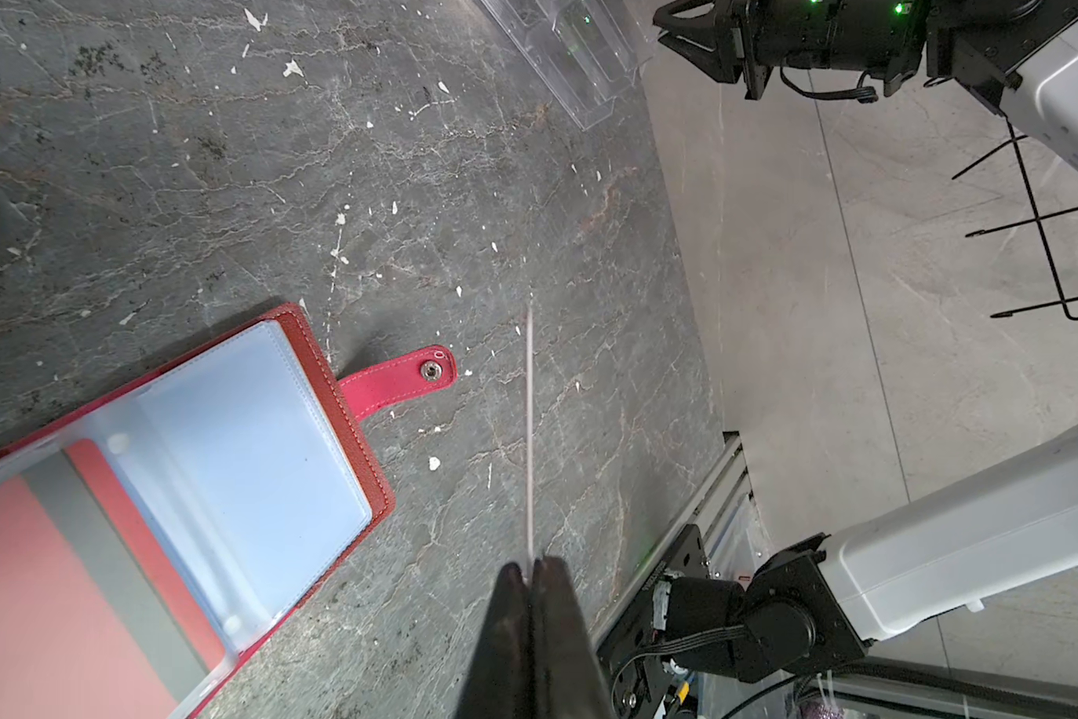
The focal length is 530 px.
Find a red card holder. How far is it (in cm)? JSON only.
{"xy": [15, 633], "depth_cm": 14.8}
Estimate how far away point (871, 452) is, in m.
0.62
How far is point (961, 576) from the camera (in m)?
0.32
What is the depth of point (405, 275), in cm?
29.6
